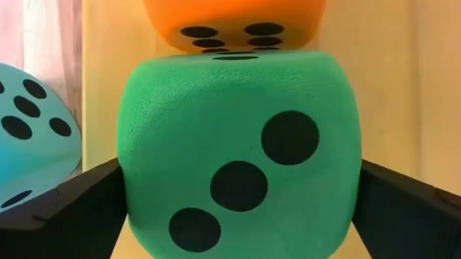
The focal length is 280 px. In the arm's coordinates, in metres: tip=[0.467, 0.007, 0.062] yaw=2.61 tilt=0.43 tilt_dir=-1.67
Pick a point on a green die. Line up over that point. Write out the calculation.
Green die: pixel (239, 151)
Going straight down, the gripper lands at: (237, 163)
Offset right in the image: about 0.004 m
Offset up in the image: about 0.007 m
Image right, in the arm's axes = (cos(yaw), sin(yaw)) = (cos(2.61), sin(2.61)) = (-0.862, 0.507)
Image up, in the arm's axes = (-sin(yaw), cos(yaw)) = (-0.507, -0.862)
Move = offset right * image right + offset up * image up = 0.004 * (-0.862, 0.507) + 0.007 * (-0.507, -0.862) = (-0.007, -0.004) m
Goal = tip + move = (0.467, 0.007) + (-0.007, -0.004) = (0.460, 0.003) m
Distance to move = sqrt((-0.007)^2 + (-0.004)^2) = 0.008 m
Lined up to begin with (within 0.02 m)? 0.008 < 0.02, so yes
